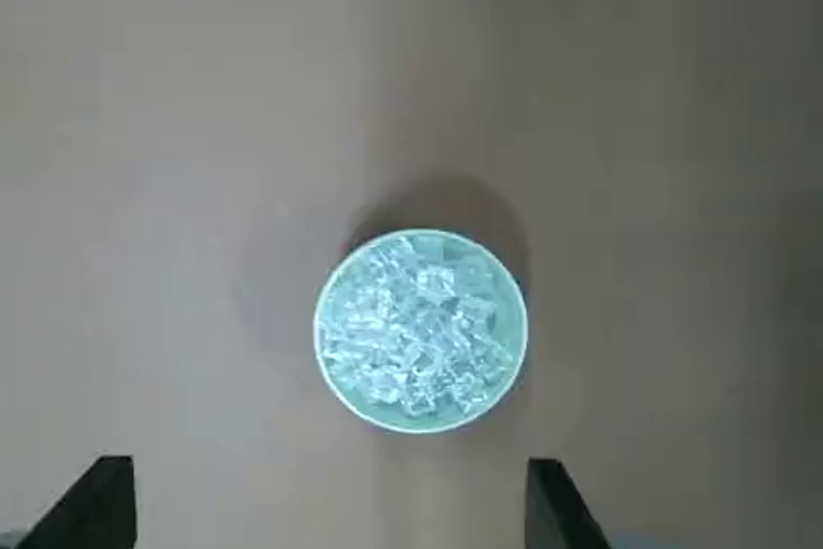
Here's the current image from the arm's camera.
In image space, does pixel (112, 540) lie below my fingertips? Yes.
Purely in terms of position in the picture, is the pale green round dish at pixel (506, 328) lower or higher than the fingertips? In the picture, the pale green round dish at pixel (506, 328) appears higher than the fingertips.
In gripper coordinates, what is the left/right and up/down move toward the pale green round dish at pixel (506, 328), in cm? The gripper should go 9.2 centimeters right and 3.3 centimeters down.
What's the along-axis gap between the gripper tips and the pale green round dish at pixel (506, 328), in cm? 27.5 centimeters.
